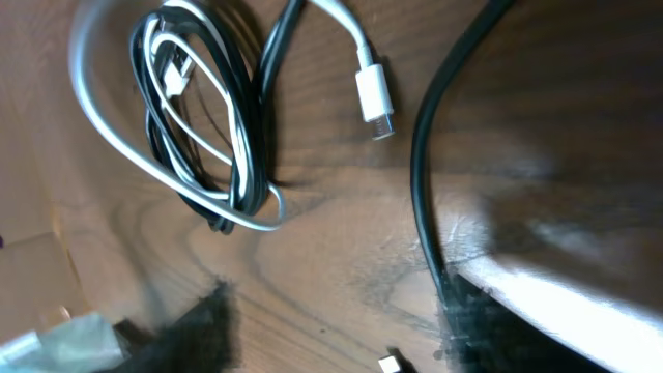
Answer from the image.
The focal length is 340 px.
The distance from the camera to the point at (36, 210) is 74.7 cm.
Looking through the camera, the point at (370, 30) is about 11.1 cm away.
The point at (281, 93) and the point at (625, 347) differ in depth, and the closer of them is the point at (625, 347).
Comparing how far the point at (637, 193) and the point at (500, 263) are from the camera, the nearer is the point at (637, 193).
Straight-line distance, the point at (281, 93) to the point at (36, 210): 87.8 cm.
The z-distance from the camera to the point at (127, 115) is 27.7 cm.
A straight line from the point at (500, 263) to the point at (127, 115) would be 29.1 cm long.
